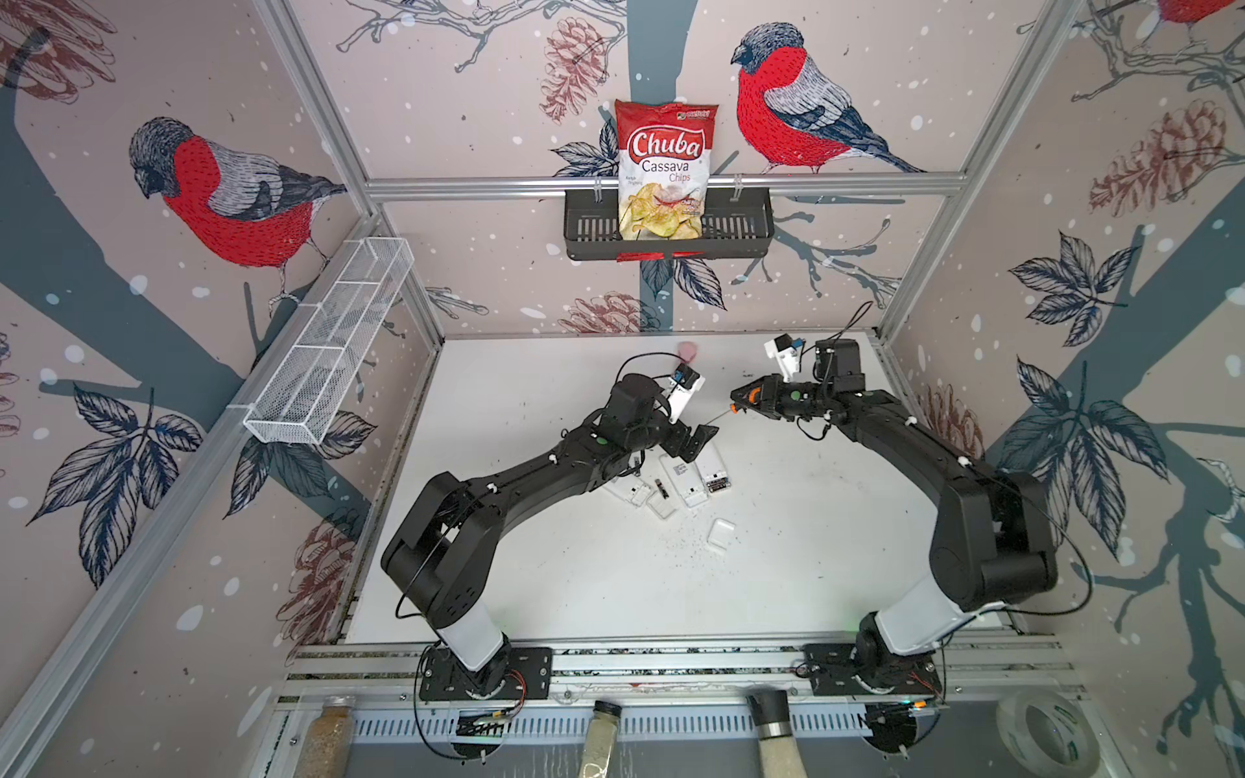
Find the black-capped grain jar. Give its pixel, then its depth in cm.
(766, 703), 68.1 cm
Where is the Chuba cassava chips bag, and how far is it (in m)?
(664, 152), 0.841 m
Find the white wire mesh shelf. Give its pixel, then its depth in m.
(299, 396), 0.720 m
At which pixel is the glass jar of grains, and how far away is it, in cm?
(329, 739), 65.8 cm
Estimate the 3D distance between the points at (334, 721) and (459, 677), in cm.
18.4
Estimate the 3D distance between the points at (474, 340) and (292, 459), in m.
0.561
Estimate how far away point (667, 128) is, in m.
0.829
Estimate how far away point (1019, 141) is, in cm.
86.1
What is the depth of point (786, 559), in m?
0.865
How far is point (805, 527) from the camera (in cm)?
90.2
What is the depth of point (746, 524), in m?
0.904
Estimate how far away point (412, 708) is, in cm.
71.6
